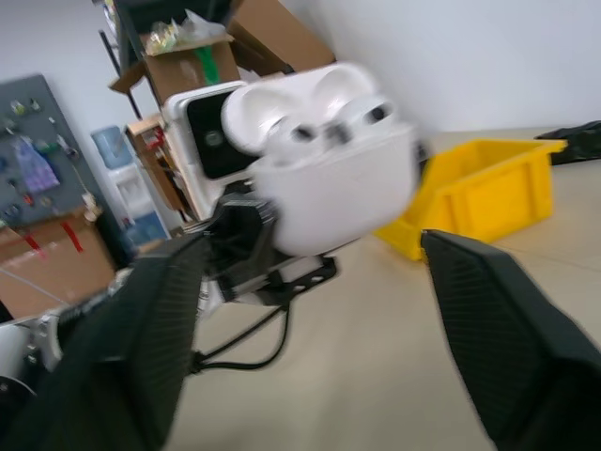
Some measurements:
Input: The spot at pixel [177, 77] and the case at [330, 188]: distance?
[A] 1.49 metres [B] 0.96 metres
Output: B
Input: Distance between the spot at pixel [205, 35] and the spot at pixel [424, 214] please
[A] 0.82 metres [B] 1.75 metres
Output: A
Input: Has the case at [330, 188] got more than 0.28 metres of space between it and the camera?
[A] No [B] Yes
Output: A
